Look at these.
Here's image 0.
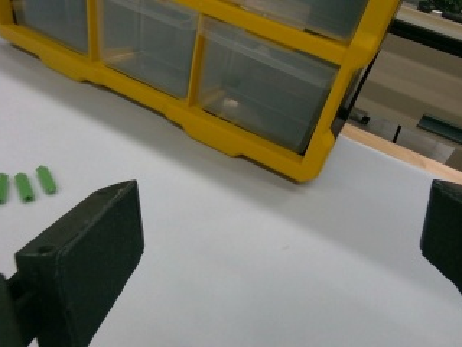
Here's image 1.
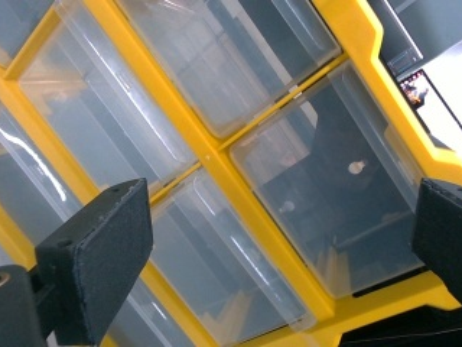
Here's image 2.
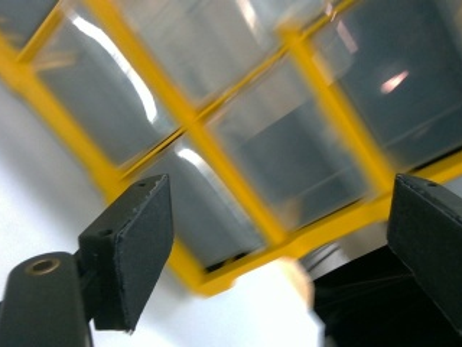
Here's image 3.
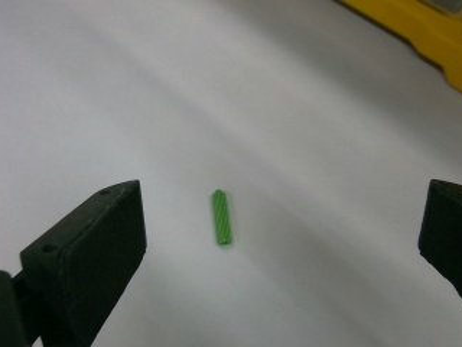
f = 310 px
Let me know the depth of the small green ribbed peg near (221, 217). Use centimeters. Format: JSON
{"answer_cm": 14.3}
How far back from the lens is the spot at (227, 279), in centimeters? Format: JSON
{"answer_cm": 13.4}
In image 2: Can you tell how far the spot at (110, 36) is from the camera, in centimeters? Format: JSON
{"answer_cm": 22.7}
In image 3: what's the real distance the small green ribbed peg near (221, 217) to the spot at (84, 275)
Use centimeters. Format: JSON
{"answer_cm": 8.0}
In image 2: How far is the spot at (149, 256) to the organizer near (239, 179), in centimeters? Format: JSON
{"answer_cm": 16.4}
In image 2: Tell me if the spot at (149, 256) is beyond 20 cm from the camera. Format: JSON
{"answer": false}
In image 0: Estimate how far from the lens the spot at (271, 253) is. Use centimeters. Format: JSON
{"answer_cm": 20.6}
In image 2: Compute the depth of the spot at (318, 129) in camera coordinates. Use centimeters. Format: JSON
{"answer_cm": 21.0}
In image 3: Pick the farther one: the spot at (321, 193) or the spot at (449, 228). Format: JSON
{"answer": "spot at (321, 193)"}
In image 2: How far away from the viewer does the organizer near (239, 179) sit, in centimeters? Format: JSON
{"answer_cm": 24.5}
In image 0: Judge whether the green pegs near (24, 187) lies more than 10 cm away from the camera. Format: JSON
{"answer": true}
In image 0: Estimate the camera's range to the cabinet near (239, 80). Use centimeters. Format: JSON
{"answer_cm": 26.6}
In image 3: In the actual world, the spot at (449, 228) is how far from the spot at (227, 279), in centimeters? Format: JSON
{"answer_cm": 8.7}
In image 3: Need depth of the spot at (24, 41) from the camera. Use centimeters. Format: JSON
{"answer_cm": 19.6}
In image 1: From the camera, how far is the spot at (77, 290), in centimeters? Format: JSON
{"answer_cm": 6.4}
